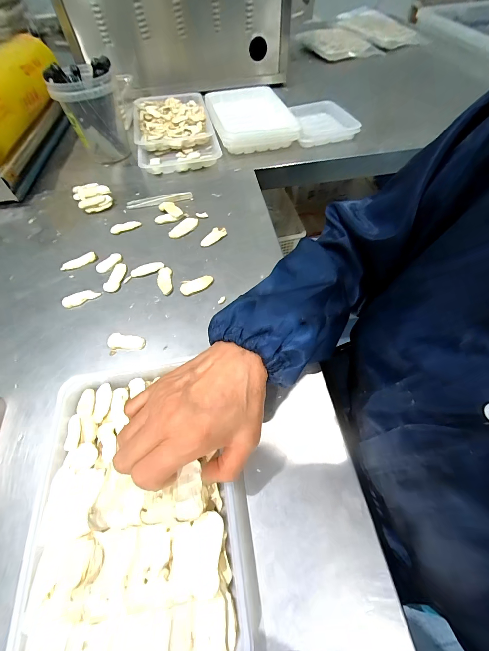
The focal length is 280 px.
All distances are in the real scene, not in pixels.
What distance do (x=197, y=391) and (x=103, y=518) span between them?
4.88 inches

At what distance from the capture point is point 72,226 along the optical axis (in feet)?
1.50

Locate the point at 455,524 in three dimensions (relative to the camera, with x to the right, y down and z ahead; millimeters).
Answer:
(128, 121, 170)

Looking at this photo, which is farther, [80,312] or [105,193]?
[105,193]

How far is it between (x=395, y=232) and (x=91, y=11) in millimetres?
821

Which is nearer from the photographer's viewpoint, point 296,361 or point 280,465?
point 296,361

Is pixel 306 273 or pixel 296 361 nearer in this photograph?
pixel 296 361

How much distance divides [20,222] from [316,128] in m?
0.62

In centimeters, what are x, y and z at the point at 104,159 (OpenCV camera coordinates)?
(-29.8, -35.5, 59.8)

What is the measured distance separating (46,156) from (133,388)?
0.57 m

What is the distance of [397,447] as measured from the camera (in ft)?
0.68

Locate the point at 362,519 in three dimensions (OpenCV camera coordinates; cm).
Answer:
(10.0, 16.5, 23.8)

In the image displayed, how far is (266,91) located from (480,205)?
0.69 m

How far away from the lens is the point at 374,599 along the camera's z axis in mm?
210

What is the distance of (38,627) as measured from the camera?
0.611 feet

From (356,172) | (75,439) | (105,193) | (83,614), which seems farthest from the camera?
(356,172)

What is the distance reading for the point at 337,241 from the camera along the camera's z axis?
0.961 ft

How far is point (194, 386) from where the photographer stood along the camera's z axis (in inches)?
8.32

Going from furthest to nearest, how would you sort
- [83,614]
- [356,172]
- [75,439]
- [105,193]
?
1. [356,172]
2. [105,193]
3. [75,439]
4. [83,614]

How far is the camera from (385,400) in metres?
0.23

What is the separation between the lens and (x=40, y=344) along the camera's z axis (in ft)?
1.11

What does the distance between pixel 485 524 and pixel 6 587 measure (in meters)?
0.34

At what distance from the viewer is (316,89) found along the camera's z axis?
847 millimetres
